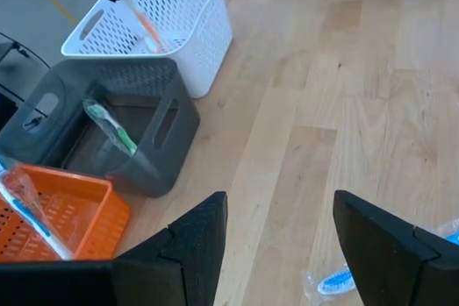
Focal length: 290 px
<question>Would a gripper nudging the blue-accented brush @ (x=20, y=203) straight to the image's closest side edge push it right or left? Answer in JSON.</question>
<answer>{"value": "left"}</answer>
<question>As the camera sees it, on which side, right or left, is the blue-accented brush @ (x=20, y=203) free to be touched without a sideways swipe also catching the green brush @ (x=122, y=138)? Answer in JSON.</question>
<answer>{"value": "left"}</answer>
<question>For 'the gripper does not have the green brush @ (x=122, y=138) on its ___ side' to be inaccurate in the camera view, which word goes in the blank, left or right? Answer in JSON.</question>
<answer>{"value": "left"}</answer>
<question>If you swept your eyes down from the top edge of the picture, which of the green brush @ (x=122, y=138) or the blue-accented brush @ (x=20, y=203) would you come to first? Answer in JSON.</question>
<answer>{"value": "the green brush"}</answer>
